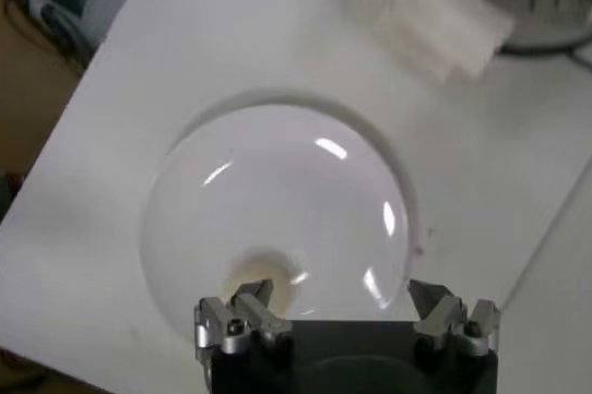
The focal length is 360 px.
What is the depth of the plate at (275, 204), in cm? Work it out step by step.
True size: about 30.1 cm
Edge pixels: (142, 230), (403, 202)
Apparent size = sqrt((403 - 142)^2 + (230 - 202)^2) = 262 px
Depth = focal length * true size / apparent size = 360 * 30.1 / 262 = 41.4 cm
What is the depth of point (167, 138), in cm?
40.6
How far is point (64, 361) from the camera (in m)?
0.419
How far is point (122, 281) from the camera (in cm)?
41.7
